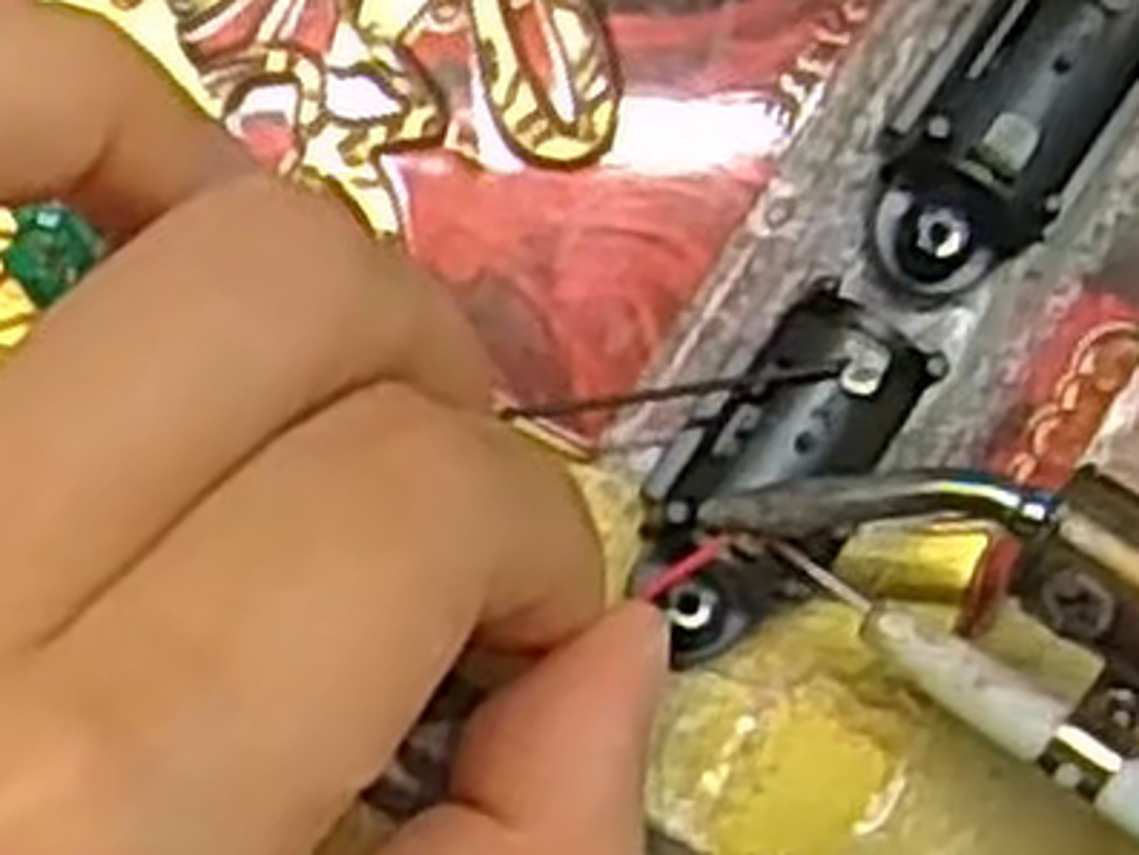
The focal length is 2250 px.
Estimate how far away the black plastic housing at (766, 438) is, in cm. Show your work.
Endpoints: (902, 331), (671, 660)
Real size ≈ 3.6 cm
Apparent size = √((902 - 671)² + (660 - 331)²) = 402 px
Depth = focal length × real size / apparent size = 2250 × 3.6 / 402 = 20.1 cm
